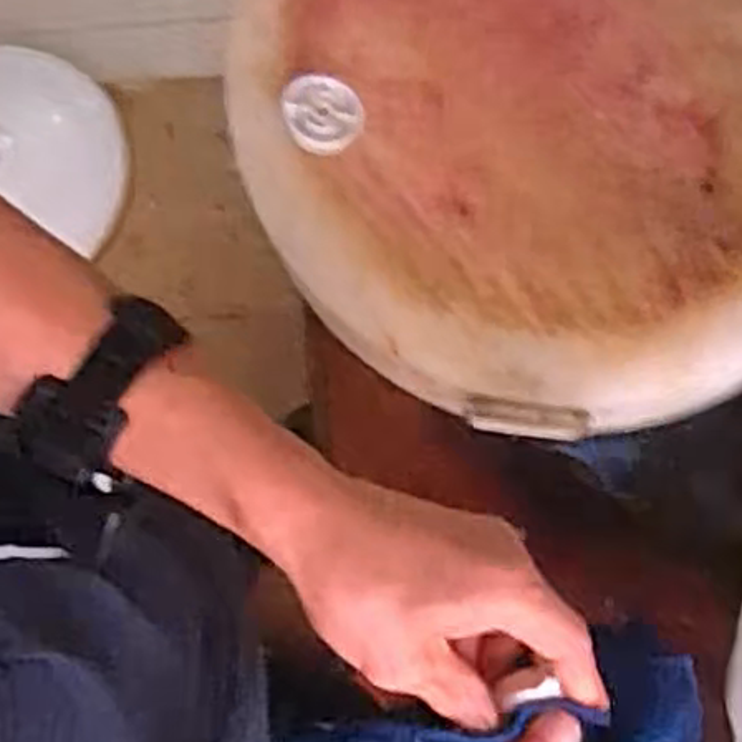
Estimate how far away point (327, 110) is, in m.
0.616
